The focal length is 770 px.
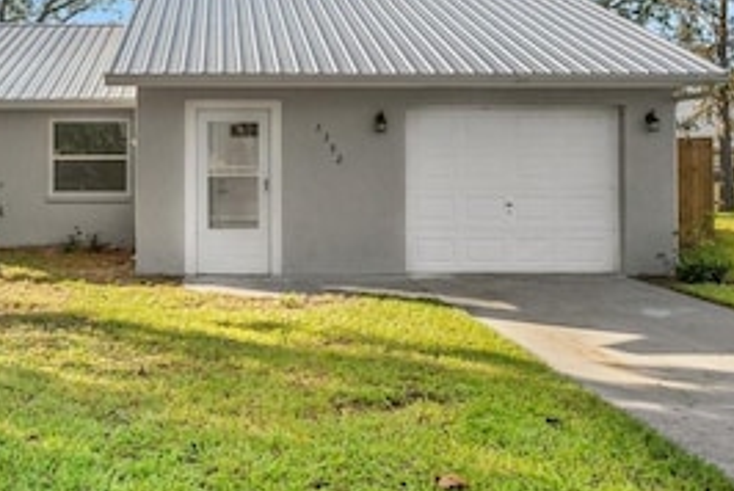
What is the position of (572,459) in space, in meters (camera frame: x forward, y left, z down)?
(4.41, -1.01, 1.08)

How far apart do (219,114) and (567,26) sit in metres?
5.43

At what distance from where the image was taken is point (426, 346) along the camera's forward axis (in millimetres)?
6644

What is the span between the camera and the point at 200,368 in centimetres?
572

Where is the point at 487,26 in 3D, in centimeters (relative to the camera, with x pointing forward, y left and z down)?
(1147, -167, -324)

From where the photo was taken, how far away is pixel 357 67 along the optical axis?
9.33 meters

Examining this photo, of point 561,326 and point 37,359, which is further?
point 561,326

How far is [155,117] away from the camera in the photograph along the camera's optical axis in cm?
923

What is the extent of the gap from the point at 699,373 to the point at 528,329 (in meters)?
1.55

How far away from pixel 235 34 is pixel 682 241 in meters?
7.34

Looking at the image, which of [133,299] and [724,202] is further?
[724,202]

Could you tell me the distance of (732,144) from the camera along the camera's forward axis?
2620 centimetres

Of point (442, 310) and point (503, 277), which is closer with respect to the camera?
point (442, 310)

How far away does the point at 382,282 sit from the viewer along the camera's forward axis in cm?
957

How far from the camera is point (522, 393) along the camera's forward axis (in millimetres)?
5523

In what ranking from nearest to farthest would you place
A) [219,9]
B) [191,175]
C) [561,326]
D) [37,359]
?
[37,359], [561,326], [191,175], [219,9]

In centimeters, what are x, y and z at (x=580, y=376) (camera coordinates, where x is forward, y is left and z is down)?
(610, -147, 91)

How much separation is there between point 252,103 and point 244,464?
621 cm

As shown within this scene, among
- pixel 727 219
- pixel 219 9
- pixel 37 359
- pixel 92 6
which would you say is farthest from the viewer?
pixel 92 6

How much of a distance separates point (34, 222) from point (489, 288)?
734cm

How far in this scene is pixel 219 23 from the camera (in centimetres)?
1098

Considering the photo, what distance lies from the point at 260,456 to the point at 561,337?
3879 millimetres

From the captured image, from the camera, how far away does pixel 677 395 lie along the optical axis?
5780 mm
